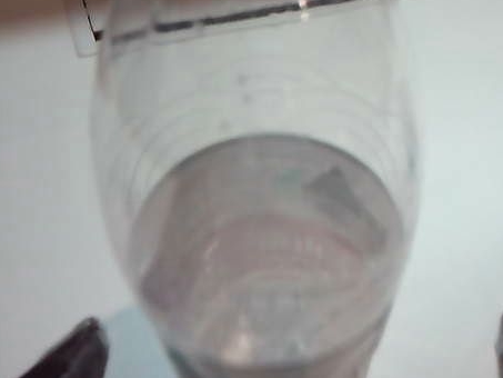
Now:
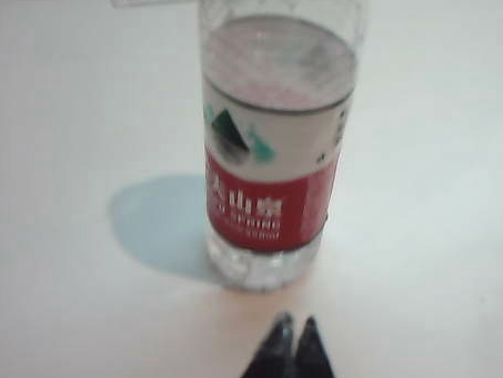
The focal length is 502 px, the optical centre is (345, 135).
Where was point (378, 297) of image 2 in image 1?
out of view
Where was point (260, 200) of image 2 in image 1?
out of view
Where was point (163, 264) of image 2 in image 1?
out of view
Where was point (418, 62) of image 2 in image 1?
[459, 92]
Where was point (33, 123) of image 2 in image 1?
out of view
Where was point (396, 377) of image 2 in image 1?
out of view
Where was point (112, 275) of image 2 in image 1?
out of view
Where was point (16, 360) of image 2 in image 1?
out of view
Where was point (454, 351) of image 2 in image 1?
out of view
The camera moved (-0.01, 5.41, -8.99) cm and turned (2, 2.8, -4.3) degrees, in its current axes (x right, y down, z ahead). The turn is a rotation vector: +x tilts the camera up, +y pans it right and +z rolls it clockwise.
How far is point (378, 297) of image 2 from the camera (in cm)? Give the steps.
Same point in image 1: out of view, so can't triangulate
Depth by eye ≈ 28.5 cm
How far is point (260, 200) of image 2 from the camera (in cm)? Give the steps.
Same point in image 1: out of view, so can't triangulate
Depth by eye ≈ 22.1 cm
